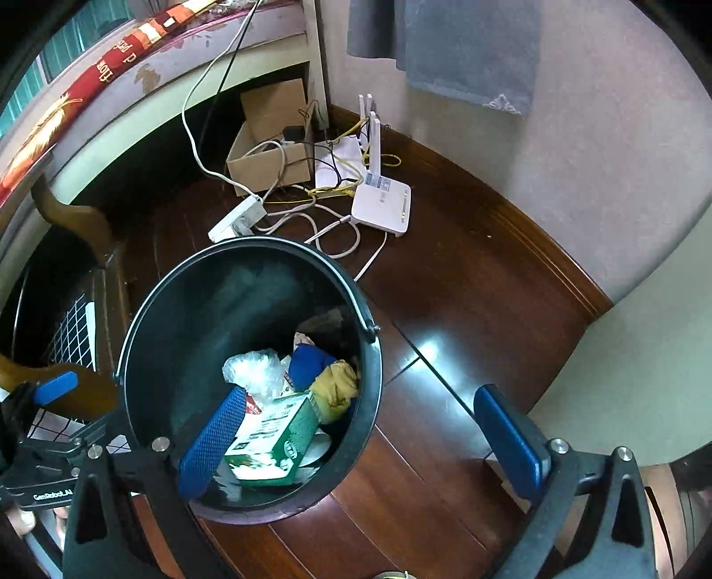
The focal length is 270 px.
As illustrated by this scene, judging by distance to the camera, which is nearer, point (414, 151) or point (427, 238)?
point (427, 238)

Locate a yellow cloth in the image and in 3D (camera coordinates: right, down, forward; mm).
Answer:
[336,385], at (-27, 92, 311)

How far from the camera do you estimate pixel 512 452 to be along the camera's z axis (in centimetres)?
7.1

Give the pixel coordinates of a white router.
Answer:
[383, 205]

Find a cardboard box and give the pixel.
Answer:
[267,147]

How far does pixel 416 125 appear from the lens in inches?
20.68

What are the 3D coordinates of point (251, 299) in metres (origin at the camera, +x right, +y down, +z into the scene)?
(-0.128, -0.009, 0.305)

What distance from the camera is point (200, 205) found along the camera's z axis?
2.063ft

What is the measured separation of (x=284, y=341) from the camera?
386 millimetres

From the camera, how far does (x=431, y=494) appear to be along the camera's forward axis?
1.052 ft

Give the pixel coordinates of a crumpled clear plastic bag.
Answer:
(256, 368)

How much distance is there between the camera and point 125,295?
1.367ft

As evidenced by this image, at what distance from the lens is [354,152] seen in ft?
2.02

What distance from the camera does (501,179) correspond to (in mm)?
440

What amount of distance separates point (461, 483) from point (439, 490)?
0.115ft

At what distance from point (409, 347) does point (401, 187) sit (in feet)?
1.12

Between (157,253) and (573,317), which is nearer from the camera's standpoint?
(573,317)

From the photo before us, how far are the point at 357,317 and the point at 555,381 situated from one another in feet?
1.27

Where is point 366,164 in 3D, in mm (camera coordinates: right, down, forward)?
(18, -346, 598)

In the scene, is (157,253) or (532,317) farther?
(157,253)

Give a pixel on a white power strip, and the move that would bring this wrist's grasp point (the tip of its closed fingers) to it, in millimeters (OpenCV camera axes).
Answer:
(238, 218), offset (-249, -218, 374)

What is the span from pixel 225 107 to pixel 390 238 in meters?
0.66
